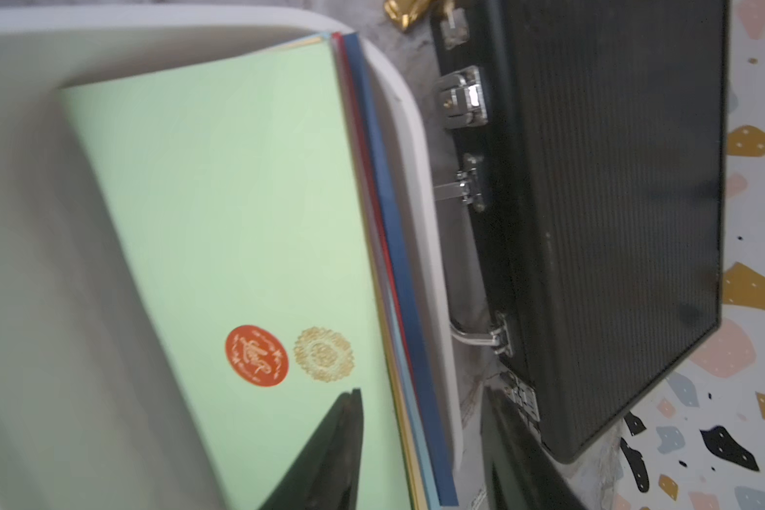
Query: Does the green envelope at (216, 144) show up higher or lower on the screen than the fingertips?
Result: higher
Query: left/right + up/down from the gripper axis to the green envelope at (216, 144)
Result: 74 millimeters left and 58 millimeters up
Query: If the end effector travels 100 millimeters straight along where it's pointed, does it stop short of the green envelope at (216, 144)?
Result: no
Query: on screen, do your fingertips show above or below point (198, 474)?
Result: above
